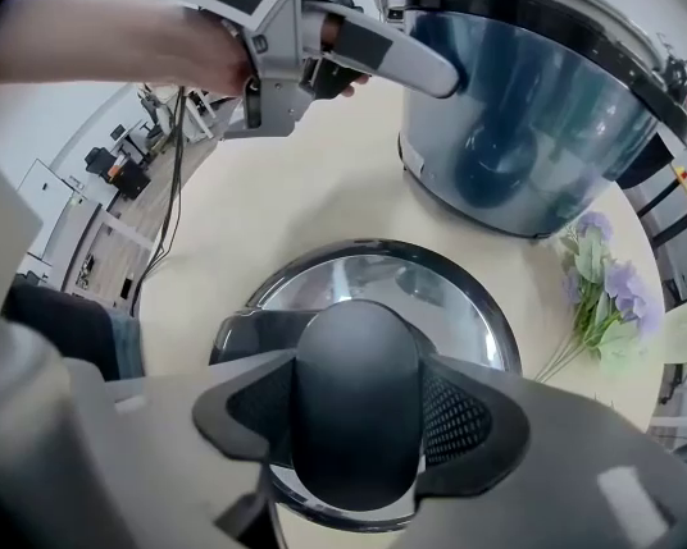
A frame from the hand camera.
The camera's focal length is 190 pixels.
the camera and pixel x=208, y=255 more than 10 centimeters apart? (Y/N) Answer: Y.
Depth comparison between pixel x=208, y=161 and pixel x=295, y=202: which is farther? Answer: Pixel x=208, y=161.
camera to pixel x=339, y=193 distance pls Answer: 25.4 centimeters.
Report the depth value at pixel x=253, y=243. Answer: 25.0 centimeters.
